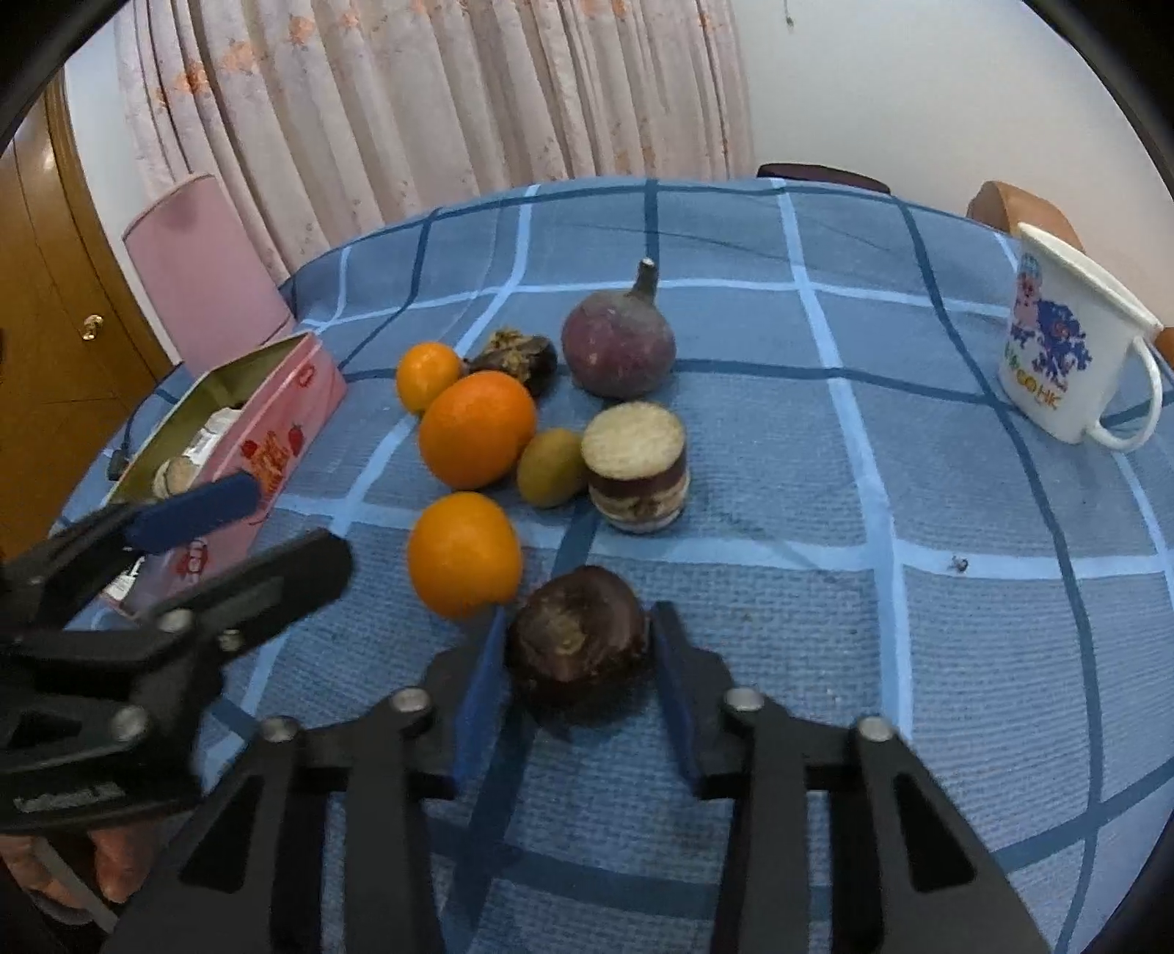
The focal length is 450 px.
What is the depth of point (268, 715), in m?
0.123
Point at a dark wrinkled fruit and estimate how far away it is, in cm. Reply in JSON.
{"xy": [580, 634], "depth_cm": 10.5}
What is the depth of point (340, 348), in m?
0.314
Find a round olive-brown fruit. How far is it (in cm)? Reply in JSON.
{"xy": [552, 472], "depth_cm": 15.2}
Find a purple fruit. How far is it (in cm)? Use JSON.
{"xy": [617, 339], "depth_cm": 16.9}
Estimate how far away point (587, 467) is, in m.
0.139
